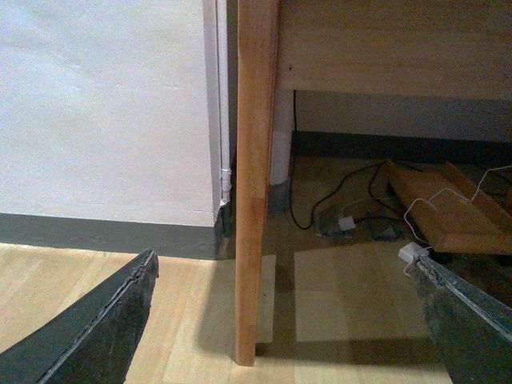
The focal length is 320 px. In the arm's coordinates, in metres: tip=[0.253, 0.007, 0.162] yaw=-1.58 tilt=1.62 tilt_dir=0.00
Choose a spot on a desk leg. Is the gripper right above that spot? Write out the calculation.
Desk leg: at (254, 184)
Going straight down, the gripper lands: below the image
Offset right in the image ≈ -0.008 m
Offset up in the image ≈ 0.294 m
Image right, in the arm's axes = (cos(yaw), sin(yaw)) = (cos(-1.58), sin(-1.58)) = (-0.009, -1.000)
Image up, in the arm's axes = (-sin(yaw), cos(yaw)) = (1.000, -0.009)
Move = offset right · image right + offset up · image up = -0.008 · (-0.009, -1.000) + 0.294 · (1.000, -0.009) = (0.294, 0.005) m
Target = tip + move = (0.253, 0.007) + (0.294, 0.005) = (0.547, 0.012) m
Distance to move = √(0.294² + 0.005²) = 0.294 m
Lined up (within 0.02 m)? 0.294 ≥ 0.02, so no
